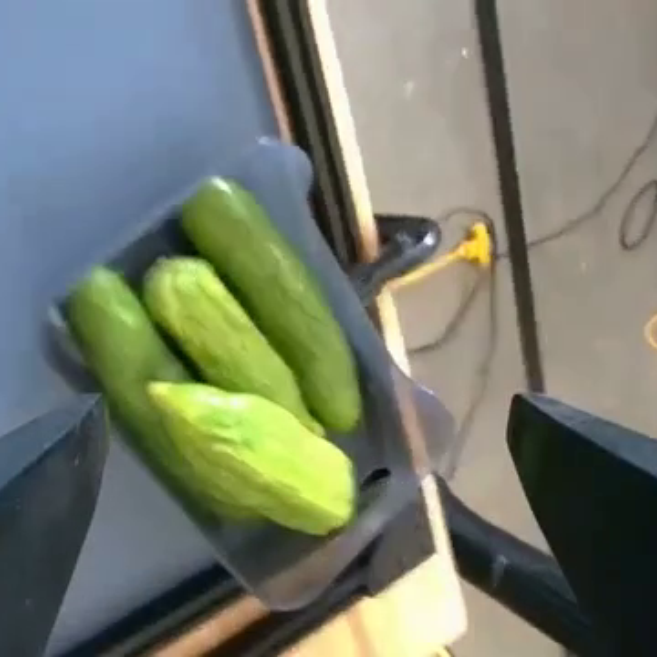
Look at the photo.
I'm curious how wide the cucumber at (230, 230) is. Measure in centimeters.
4 cm
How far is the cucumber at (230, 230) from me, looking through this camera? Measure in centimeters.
27 cm
